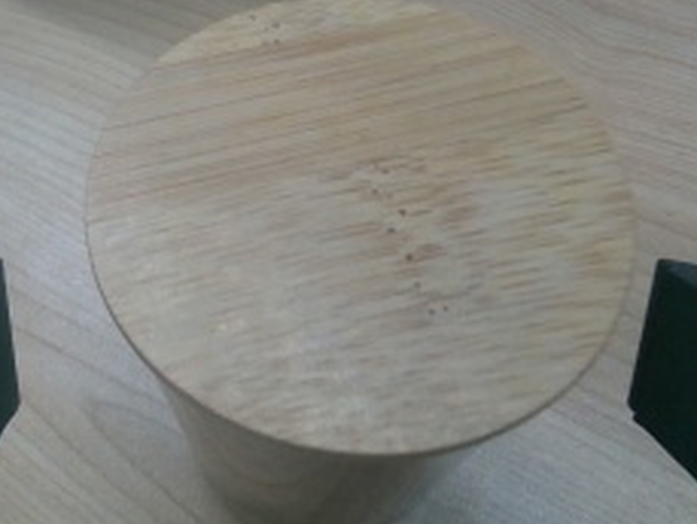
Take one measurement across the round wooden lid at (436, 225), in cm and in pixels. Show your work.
Physical span ≈ 6.4 cm
Endpoints: (89, 225), (631, 225)
Span in the image = 631 - 89 = 542 px
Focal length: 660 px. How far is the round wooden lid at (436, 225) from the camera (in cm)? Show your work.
Distance = focal length · physical span / span in the image = 660 · 6.4 / 542 = 7.8 cm
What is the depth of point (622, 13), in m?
0.215
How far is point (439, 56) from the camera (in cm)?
9.0
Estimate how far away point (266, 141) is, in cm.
8.4
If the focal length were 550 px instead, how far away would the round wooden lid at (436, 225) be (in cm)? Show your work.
Distance = focal length · physical span / span in the image = 550 · 6.4 / 542 = 6.5 cm
